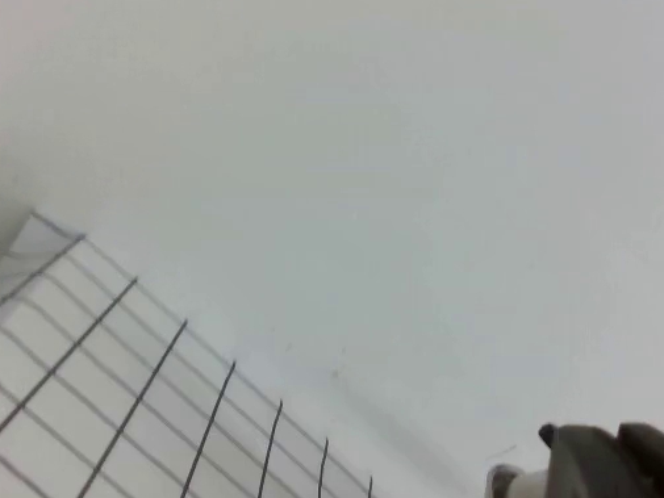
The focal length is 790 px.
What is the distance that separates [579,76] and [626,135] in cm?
5.4

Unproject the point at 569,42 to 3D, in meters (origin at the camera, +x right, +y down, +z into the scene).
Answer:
(0.156, -0.135, 0.539)

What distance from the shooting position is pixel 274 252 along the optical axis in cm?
58.4

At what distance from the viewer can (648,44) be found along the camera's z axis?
1.757ft

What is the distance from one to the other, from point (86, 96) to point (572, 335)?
0.395m

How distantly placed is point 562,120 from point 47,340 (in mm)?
364

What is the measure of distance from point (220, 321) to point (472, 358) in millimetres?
197

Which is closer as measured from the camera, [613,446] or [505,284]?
[613,446]

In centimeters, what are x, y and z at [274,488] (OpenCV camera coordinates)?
(-3.8, 15.6, 51.1)

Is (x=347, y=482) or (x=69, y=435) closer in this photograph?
(x=69, y=435)

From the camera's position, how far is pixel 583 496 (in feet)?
0.303

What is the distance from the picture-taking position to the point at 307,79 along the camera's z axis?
0.545m

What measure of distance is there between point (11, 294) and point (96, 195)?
4.99 inches

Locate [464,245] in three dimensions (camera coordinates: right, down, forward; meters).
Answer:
(0.097, -0.003, 0.586)

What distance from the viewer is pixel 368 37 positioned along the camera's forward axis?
53.7 cm

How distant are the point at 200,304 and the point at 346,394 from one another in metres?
0.136

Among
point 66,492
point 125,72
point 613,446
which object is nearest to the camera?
point 613,446

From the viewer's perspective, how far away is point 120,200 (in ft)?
1.868

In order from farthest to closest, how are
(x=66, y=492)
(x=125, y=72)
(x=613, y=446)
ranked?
(x=125, y=72) → (x=66, y=492) → (x=613, y=446)

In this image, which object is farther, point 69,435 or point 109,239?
point 109,239

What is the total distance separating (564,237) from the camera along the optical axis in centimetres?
58.4

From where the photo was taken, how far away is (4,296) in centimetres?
45.9

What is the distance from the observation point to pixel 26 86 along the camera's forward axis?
54.2 centimetres
